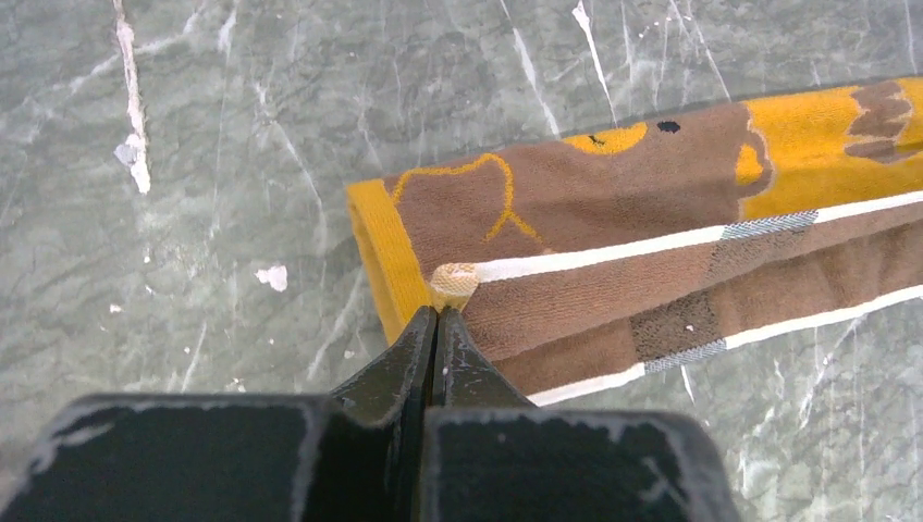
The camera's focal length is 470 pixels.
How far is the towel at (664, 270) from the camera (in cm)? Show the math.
Real size ≈ 12.3 cm
Opposite edges: (631, 125), (686, 362)
Size in the image = √((686 − 631)² + (362 − 125)²) = 243 px
Depth = focal length × real size ÷ size in the image = 470 × 12.3 ÷ 243 = 23.8 cm
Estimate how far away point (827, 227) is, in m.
0.20
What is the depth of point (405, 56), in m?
0.23
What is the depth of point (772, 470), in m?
0.23
